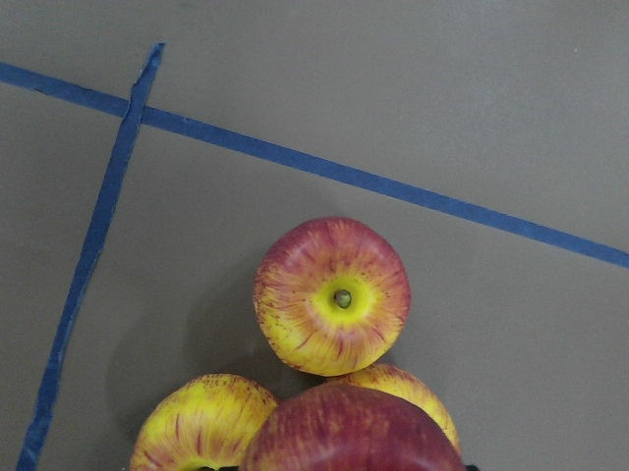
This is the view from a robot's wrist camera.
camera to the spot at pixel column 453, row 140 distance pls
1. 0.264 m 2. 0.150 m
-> 1
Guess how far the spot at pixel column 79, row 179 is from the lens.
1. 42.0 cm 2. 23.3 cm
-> 2
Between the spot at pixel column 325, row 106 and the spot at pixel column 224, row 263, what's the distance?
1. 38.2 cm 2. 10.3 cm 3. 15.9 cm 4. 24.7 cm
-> 2
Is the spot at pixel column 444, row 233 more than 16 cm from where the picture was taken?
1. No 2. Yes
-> 2
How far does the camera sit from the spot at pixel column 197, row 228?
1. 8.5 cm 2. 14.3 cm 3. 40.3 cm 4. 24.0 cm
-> 4
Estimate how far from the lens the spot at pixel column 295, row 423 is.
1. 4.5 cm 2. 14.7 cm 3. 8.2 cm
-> 2
